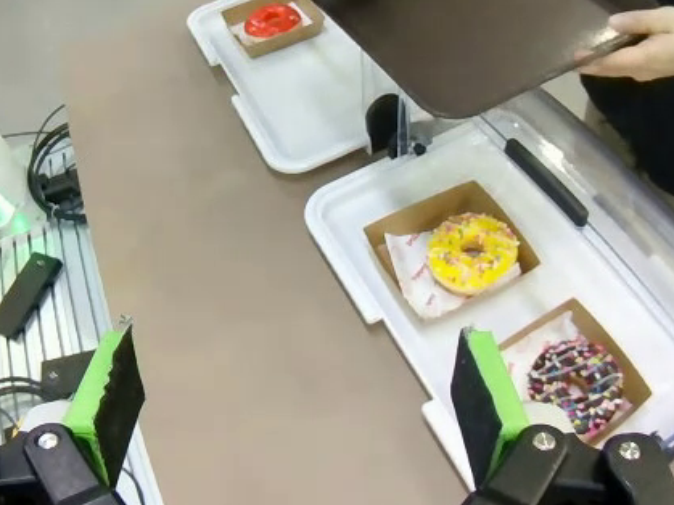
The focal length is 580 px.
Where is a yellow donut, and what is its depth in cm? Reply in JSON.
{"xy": [475, 250], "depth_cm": 56.8}
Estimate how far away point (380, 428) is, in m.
0.50
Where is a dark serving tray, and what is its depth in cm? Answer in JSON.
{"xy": [499, 5], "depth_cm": 50.3}
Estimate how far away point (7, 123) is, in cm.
253.0
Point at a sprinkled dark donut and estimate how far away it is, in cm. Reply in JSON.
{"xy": [575, 375], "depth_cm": 44.7}
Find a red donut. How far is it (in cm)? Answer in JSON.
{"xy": [274, 18], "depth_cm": 91.6}
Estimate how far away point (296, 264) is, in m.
0.64
